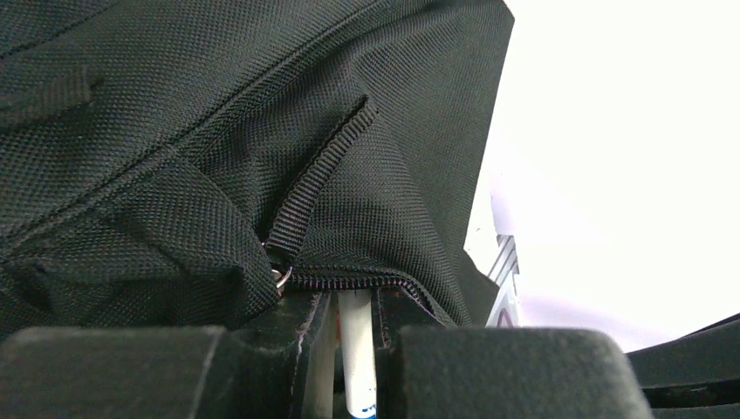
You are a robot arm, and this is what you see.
| distance camera to the bag at column 174, row 131 | 84 millimetres |
| point column 689, row 359 z-depth | 140 millimetres |
| depth to point column 166, row 143 | 83 millimetres |
| measured depth of point column 688, row 244 | 505 millimetres |
| deeper of point column 629, row 269 and point column 527, row 267 | Point column 527, row 267 |
| point column 347, row 308 distance from viewpoint | 119 millimetres |
